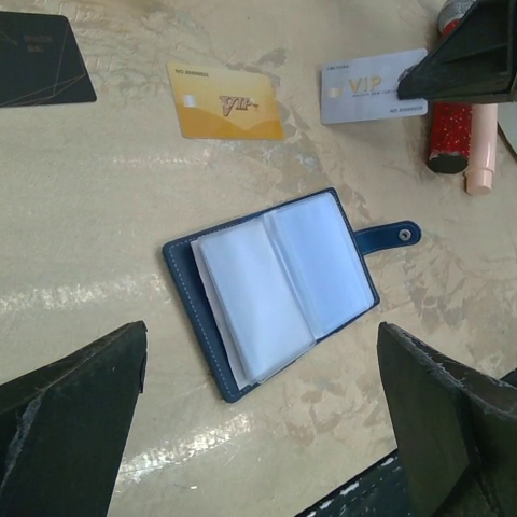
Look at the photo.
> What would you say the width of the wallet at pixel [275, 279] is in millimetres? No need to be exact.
I'd put it at 98 mm.
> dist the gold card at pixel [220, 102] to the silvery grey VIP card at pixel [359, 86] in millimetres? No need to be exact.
My estimate is 122 mm.
